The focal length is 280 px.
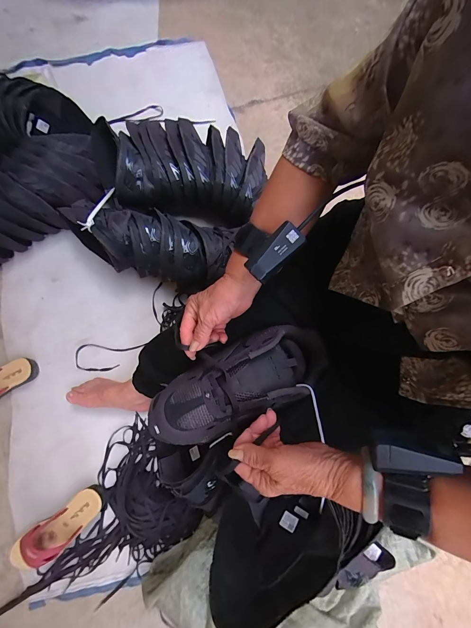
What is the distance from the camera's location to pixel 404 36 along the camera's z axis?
8.20 inches

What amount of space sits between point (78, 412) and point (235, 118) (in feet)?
3.544

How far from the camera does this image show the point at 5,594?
2.101ft

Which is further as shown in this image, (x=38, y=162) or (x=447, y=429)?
(x=38, y=162)

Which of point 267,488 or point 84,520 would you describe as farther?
point 84,520

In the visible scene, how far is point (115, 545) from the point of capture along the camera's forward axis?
662 millimetres

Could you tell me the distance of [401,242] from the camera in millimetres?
225

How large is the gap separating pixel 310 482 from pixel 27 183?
97.0 cm

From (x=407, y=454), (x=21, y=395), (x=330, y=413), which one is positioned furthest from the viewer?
(x=21, y=395)

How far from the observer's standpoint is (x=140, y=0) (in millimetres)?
1254

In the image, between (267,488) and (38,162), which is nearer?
(267,488)

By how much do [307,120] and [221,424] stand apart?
379mm

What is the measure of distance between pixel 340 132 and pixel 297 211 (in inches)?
3.26

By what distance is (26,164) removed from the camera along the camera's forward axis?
0.771 meters

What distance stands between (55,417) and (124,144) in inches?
28.67

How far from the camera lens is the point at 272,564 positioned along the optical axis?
16.57 inches

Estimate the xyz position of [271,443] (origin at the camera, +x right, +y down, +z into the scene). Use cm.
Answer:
(4.6, 16.4, 35.9)

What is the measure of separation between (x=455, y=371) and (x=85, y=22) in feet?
6.279

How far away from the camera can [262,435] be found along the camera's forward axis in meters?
0.342

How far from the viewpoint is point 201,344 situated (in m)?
0.380

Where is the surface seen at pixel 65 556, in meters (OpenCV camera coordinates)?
(-0.396, 0.566, 0.657)

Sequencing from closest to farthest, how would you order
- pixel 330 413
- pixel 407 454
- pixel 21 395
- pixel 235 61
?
pixel 407 454 → pixel 330 413 → pixel 21 395 → pixel 235 61

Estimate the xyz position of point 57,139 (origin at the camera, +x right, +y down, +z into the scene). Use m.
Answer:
(-0.506, -0.496, 0.801)
